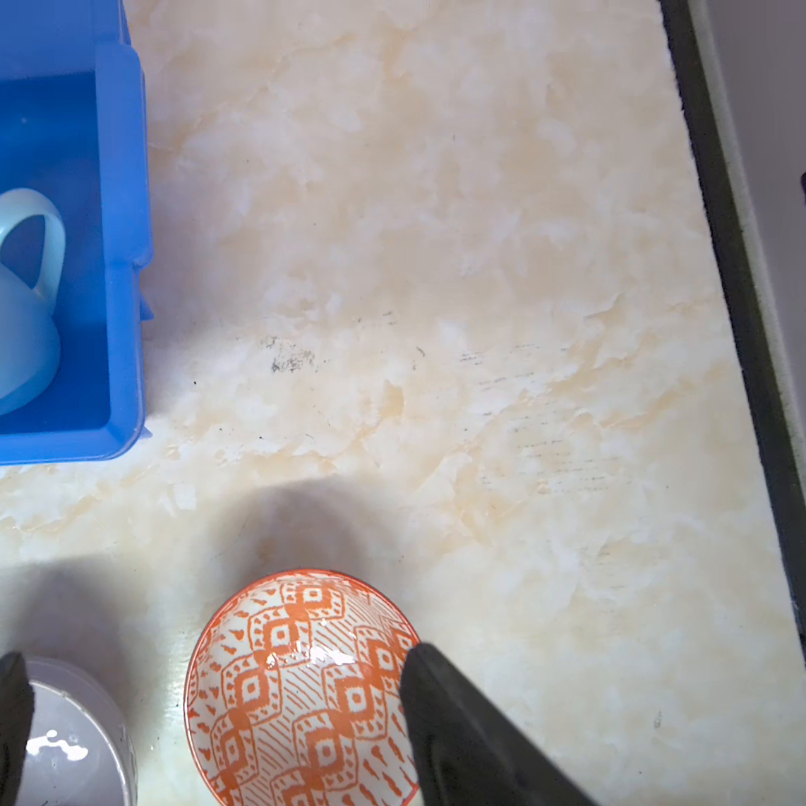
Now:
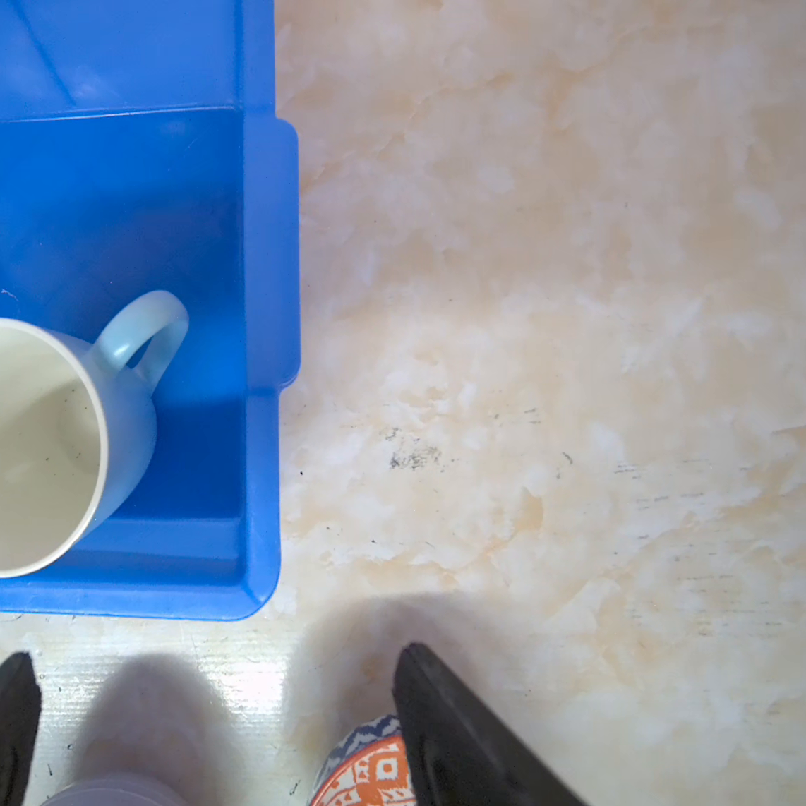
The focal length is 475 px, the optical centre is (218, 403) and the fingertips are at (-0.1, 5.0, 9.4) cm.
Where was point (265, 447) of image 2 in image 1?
[118, 308]
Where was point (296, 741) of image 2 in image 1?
[202, 623]
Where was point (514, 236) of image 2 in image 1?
[364, 167]
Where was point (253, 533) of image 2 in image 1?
[113, 380]
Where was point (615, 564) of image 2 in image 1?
[466, 439]
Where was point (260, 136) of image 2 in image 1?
[109, 61]
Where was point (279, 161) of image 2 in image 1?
[125, 80]
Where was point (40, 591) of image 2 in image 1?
out of view
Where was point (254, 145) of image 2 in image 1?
[104, 69]
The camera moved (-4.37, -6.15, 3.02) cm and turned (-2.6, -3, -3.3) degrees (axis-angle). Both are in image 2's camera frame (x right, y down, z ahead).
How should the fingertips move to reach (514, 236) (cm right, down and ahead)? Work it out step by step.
Same point in image 1: (364, 167)
Lens distortion: small
Without the rotation = (364, 167) rotated by (2.6, 3, 3.3) degrees = (410, 145)
Parallax in x = 410 - 514 = -104 px
Pixels from centre = 410 - 218 = 192 px
Depth = (focal length · move right - pixels from centre · move ahead) / parallax = (475 · (-4.37) - 192 · 3.02) / (-104) = (-2075.75 - 579.84) / (-104) = -2655.59 / (-104) = 25.5 cm
Right of the camera ≈ 15.9 cm
Down from the camera ≈ -8.5 cm
From the fingertips = (right, down, depth) - fingertips = (15.9, -8.5, 25.5) - (-0.1, 5.0, 9.4) = (16.0, -13.5, 16.1) cm
Between the fingers? no
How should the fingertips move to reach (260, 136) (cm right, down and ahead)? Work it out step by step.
Same point in image 1: (109, 61)
Lens distortion: small, but non-square pixels can throw off triangulation
Depth by eye ≈ 17.3 cm
Right of the camera ≈ 1.5 cm
Down from the camera ≈ -9.1 cm
From the fingertips = (right, down, depth) - fingertips = (1.5, -9.1, 17.3) - (-0.1, 5.0, 9.4) = (1.6, -14.1, 7.9) cm
Between the fingers? no
